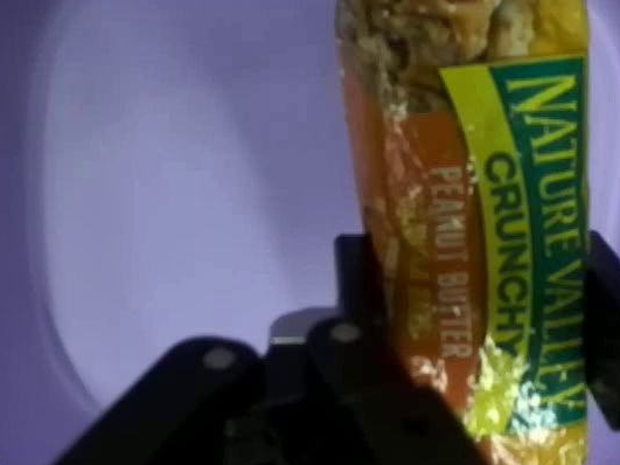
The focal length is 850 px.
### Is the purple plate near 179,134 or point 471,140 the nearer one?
Point 471,140.

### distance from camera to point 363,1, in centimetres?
Approx. 13.6 centimetres.

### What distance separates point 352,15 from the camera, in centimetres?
Approx. 14.0 centimetres.

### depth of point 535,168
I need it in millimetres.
Approx. 141 millimetres.

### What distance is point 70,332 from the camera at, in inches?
Approx. 9.3 inches.

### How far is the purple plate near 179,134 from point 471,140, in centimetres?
Approx. 9.8 centimetres.

